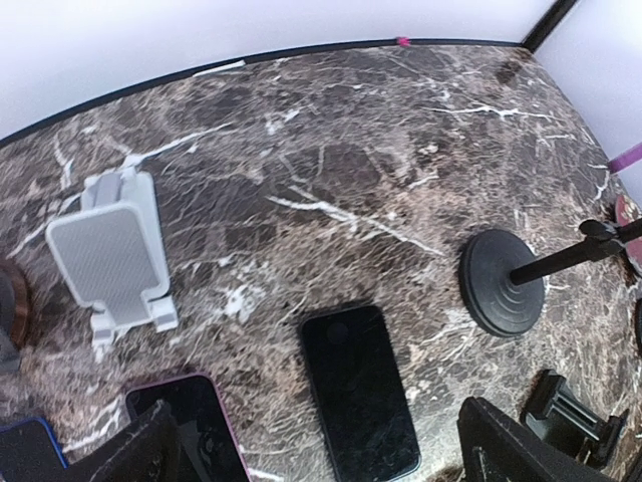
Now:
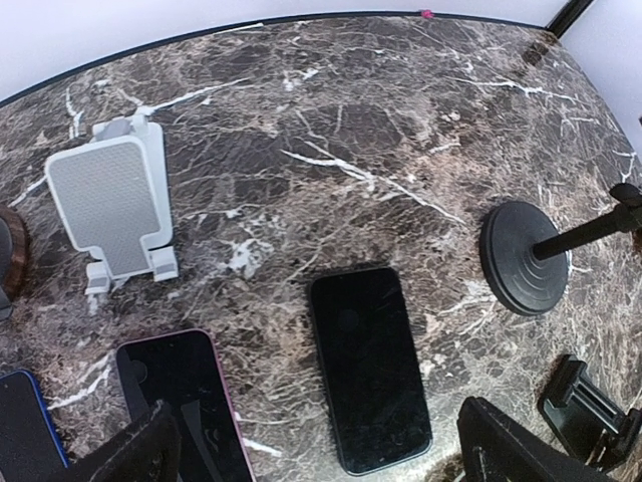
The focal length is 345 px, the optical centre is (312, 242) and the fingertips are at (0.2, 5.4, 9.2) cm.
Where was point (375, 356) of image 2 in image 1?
[364, 387]
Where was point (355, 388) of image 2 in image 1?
[347, 417]
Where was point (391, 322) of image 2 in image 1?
[377, 355]
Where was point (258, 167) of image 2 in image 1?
[246, 214]
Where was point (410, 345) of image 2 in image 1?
[396, 375]
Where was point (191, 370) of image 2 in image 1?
[196, 410]
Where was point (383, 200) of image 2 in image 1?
[365, 239]
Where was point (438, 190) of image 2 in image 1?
[417, 225]
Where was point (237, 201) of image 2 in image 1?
[228, 249]
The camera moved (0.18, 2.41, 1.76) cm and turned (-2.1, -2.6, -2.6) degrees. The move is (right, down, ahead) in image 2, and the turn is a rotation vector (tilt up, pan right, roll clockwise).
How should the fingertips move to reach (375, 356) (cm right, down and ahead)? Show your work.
Same point in image 1: (364, 387)
Lens distortion: too large to triangulate
Estimated depth ≈ 23.0 cm
Right of the camera ≈ 4.4 cm
Down from the camera ≈ 8.0 cm
Offset = (right, down, depth) − fingertips = (4.4, 8.0, 23.0) − (0.2, 5.4, 9.2) = (4.2, 2.6, 13.8) cm
Between the fingers? no
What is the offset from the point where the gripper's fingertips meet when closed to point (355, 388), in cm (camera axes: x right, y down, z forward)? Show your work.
Same point in image 1: (347, 417)
Lens distortion: too large to triangulate
Estimated depth ≈ 22.0 cm
Right of the camera ≈ 2.9 cm
Down from the camera ≈ 9.9 cm
Offset = (right, down, depth) − fingertips = (2.9, 9.9, 22.0) − (0.2, 5.4, 9.2) = (2.7, 4.5, 12.8) cm
Between the fingers? no
